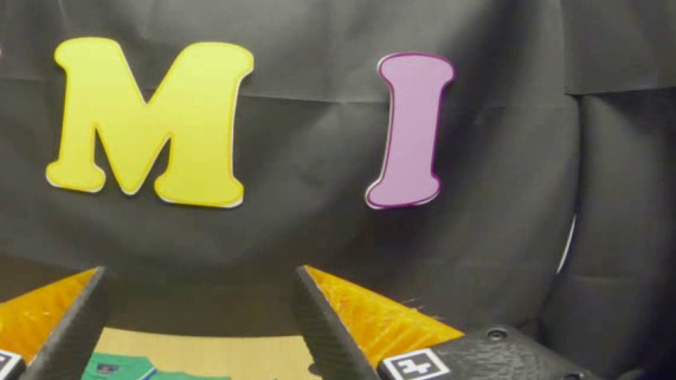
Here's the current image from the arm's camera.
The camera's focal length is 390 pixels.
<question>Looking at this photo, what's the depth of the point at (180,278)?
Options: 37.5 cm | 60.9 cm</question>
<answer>60.9 cm</answer>
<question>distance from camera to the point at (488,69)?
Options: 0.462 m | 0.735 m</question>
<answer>0.735 m</answer>
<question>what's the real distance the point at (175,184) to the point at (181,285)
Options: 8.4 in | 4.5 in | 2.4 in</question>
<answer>8.4 in</answer>
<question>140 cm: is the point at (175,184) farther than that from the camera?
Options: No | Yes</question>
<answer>No</answer>
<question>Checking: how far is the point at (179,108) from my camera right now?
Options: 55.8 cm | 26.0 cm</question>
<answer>55.8 cm</answer>
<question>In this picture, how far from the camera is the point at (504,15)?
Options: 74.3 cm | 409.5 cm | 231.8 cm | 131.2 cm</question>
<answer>74.3 cm</answer>
